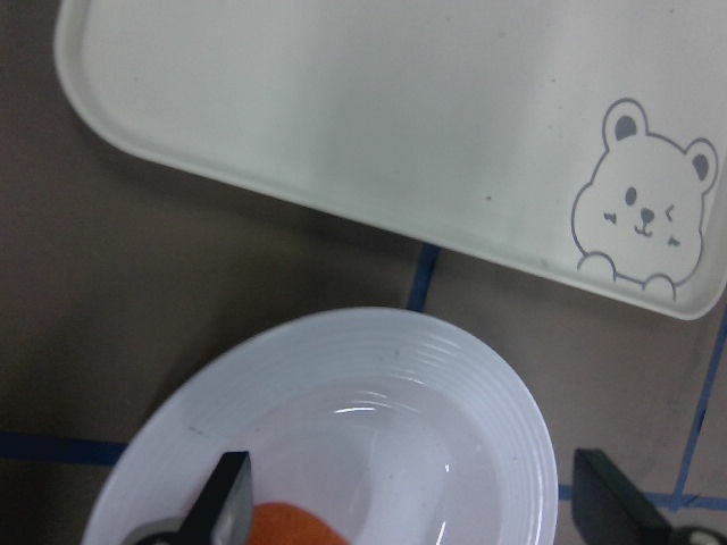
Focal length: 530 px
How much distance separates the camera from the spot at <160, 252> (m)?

0.210 m

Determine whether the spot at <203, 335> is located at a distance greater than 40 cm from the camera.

Nope

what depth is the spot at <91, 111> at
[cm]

18.5 cm

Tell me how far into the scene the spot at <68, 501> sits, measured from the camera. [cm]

20.9 cm

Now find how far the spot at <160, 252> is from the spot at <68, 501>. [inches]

4.2 in

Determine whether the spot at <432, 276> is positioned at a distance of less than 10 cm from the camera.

Nope

